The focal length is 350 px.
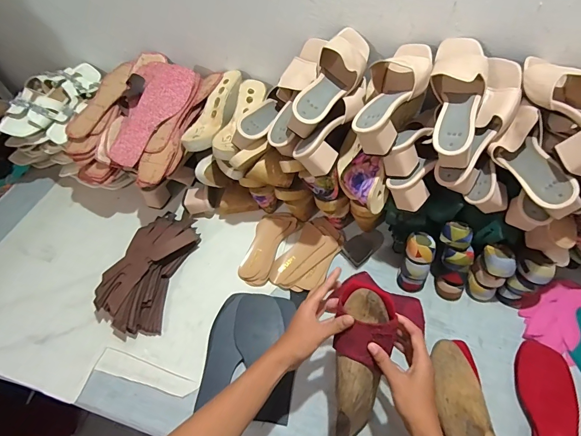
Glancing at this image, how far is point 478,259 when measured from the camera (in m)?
0.676

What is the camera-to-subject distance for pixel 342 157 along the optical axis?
2.262ft

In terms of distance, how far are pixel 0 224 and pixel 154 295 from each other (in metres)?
0.495

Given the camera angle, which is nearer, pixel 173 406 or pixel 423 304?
pixel 173 406

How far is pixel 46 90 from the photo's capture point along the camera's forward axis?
0.894m

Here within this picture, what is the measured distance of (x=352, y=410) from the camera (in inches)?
20.02

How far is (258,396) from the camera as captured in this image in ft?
1.499

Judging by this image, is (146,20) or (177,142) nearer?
(177,142)

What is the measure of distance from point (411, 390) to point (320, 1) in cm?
63.7

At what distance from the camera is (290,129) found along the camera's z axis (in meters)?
0.623

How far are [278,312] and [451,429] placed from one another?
33.0 centimetres

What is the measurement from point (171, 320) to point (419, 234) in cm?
51.8

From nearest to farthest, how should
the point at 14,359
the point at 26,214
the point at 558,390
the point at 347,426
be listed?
the point at 347,426 → the point at 558,390 → the point at 14,359 → the point at 26,214

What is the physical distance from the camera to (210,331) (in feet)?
2.283

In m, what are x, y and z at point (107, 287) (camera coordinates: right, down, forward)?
(-0.361, 0.134, 0.712)

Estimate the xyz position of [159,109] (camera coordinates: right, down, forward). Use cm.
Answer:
(-29.0, -24.2, 76.4)

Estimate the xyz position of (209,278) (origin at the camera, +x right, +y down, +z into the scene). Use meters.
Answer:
(-0.173, 0.126, 0.773)

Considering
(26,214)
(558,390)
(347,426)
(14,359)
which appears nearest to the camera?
(347,426)

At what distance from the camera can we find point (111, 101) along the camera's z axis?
78.5 cm

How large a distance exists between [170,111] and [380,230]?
1.787ft

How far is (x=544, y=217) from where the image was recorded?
555 millimetres

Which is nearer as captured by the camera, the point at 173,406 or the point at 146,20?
the point at 173,406

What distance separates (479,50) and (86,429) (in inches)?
64.03
